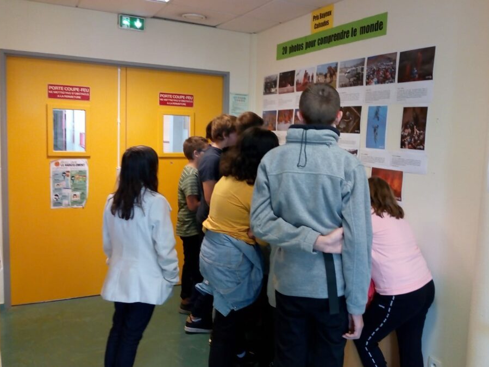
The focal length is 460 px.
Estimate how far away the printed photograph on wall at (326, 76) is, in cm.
327.0
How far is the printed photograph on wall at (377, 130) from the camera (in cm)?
281.4
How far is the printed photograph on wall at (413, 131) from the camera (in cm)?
253.7
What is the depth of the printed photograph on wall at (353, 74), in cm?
304.3
